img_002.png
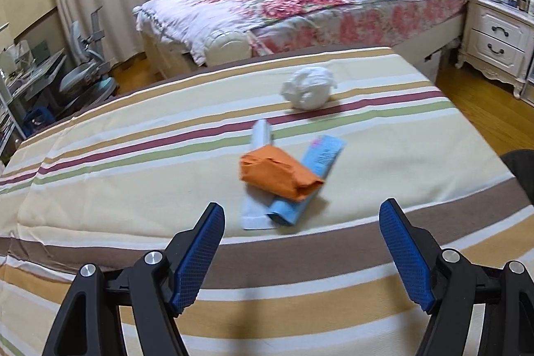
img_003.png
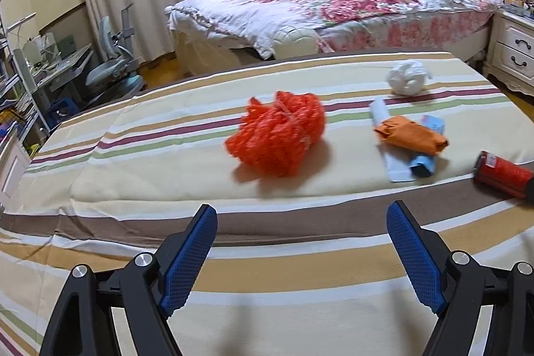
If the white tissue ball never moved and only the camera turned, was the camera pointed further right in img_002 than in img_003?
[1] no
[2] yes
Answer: 2
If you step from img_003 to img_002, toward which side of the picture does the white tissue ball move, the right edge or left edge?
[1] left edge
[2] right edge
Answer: 1
